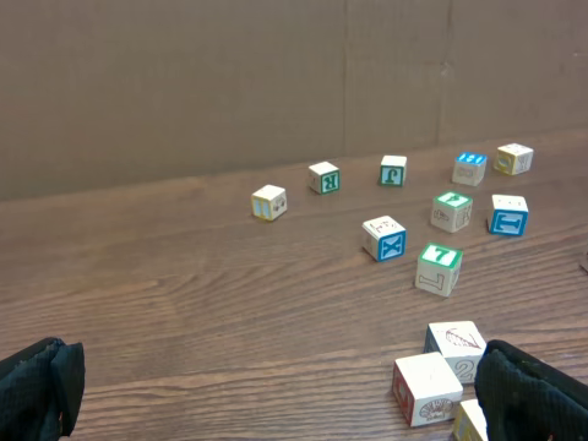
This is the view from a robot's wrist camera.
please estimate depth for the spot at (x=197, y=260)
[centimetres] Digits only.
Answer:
41.6
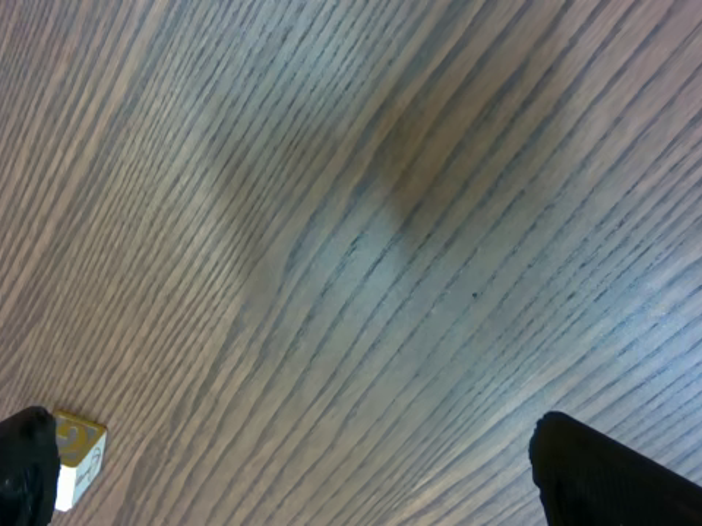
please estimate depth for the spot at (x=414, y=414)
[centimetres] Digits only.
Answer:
22.1
